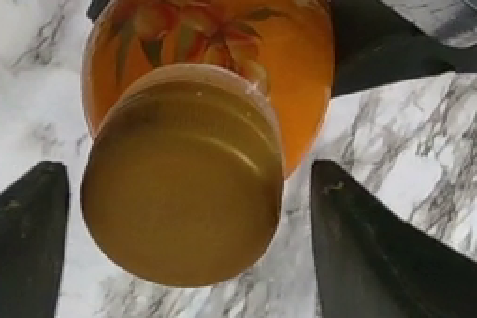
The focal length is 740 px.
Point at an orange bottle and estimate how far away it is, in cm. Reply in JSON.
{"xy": [208, 51], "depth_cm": 15.9}
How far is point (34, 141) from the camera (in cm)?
36.6
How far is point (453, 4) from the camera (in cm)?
7.9
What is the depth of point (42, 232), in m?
0.128
